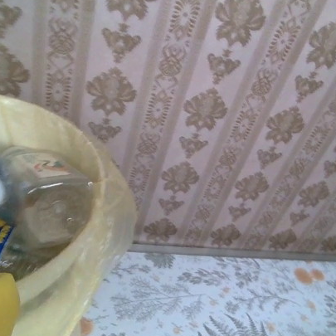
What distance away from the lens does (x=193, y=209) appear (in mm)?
618

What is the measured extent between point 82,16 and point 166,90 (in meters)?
0.145

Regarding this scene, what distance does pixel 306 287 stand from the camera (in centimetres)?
65.3

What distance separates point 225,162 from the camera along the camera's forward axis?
21.93 inches

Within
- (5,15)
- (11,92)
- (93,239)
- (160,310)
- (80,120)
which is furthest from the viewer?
(160,310)

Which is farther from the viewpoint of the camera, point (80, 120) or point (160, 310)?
point (160, 310)

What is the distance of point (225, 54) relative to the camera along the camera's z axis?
439mm

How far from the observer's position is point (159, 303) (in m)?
0.541

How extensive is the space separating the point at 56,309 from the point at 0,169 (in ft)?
0.378

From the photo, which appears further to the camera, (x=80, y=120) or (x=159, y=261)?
(x=159, y=261)

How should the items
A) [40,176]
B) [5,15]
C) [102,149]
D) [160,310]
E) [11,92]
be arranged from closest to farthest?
[40,176] → [102,149] → [5,15] → [11,92] → [160,310]

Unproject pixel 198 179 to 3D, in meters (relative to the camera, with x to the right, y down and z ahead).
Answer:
(0.053, 0.021, 0.572)

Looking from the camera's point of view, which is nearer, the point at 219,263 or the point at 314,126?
the point at 314,126

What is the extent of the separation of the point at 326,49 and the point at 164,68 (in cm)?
23.2

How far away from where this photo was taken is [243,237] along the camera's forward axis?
693 mm

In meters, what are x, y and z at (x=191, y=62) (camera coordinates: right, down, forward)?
(0.033, -0.143, 0.440)

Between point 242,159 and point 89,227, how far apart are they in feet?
1.217

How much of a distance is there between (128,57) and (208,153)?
0.207 m

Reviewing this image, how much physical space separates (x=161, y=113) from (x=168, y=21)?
0.130 m

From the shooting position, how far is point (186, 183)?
22.67 inches

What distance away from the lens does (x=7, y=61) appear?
0.407 m

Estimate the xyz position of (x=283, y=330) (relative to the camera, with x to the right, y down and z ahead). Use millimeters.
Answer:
(203, 286, 561)

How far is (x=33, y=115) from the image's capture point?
0.363 metres
